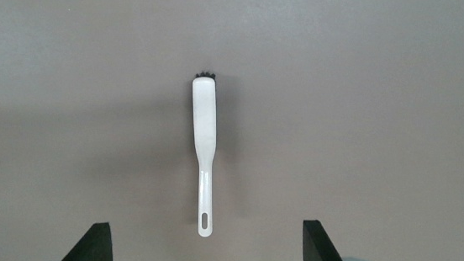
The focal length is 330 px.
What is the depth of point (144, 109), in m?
0.607
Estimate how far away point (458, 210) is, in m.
0.638
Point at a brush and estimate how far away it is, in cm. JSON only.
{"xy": [203, 131], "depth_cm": 55.6}
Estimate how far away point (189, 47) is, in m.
0.583
